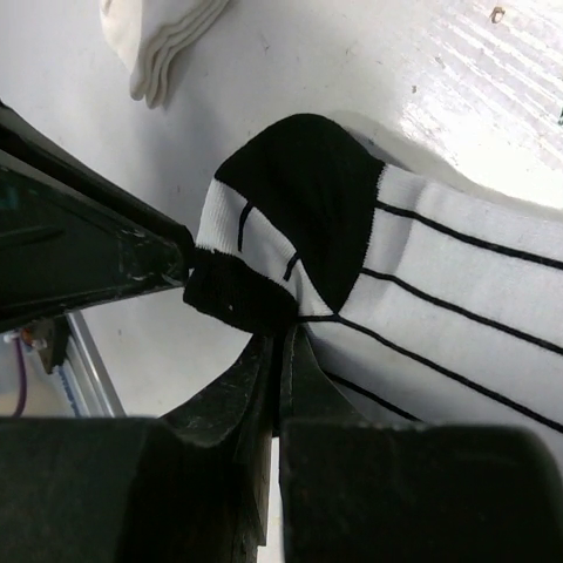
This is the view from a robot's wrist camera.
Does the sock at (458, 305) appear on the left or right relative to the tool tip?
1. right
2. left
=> 1. right
